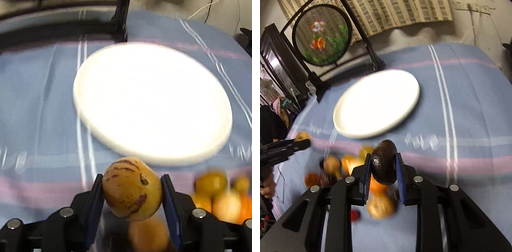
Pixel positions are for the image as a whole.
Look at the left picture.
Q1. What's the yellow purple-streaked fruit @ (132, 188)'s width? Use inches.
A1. about 1.4 in

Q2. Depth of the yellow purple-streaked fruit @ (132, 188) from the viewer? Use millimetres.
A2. about 99 mm

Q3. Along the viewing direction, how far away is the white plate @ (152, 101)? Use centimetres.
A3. about 29.0 cm

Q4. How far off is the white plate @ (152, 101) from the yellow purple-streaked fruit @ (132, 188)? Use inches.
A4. about 8.3 in

